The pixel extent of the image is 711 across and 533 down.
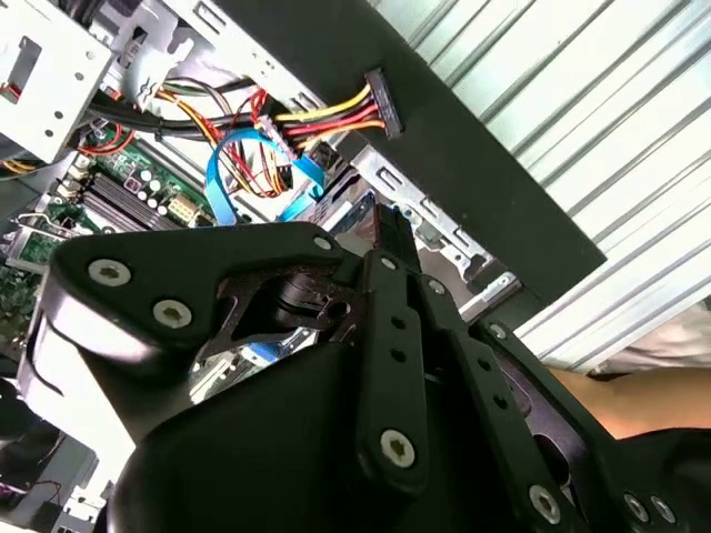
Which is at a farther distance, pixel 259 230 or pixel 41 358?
pixel 259 230

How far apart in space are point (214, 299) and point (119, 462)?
0.097 feet

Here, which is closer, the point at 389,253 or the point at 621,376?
the point at 389,253

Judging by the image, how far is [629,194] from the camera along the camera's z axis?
14.80 inches

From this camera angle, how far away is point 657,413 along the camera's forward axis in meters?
0.464

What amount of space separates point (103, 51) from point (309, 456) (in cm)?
17.6

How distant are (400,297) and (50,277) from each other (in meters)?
0.073

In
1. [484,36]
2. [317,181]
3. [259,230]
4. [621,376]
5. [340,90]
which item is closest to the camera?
[259,230]

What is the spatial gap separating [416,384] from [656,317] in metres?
0.467

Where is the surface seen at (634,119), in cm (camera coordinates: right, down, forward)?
(22.2, -11.5, 34.3)

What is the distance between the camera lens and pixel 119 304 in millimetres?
68

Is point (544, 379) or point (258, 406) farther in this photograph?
point (544, 379)

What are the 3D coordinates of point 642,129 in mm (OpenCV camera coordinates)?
(231, -108, 347)

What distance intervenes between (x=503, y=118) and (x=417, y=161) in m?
0.200

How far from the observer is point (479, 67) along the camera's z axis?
12.74 inches

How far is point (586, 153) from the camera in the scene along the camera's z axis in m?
0.358

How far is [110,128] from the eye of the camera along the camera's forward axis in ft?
1.075

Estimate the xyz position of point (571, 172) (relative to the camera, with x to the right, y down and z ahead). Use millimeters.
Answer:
(183, -77, 367)

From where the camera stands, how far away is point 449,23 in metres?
0.308

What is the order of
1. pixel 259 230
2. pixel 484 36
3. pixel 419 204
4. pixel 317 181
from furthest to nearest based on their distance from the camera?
pixel 484 36 → pixel 317 181 → pixel 419 204 → pixel 259 230

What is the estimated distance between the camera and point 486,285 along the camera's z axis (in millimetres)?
218

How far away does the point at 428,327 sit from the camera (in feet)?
0.367

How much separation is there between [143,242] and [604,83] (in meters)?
0.363
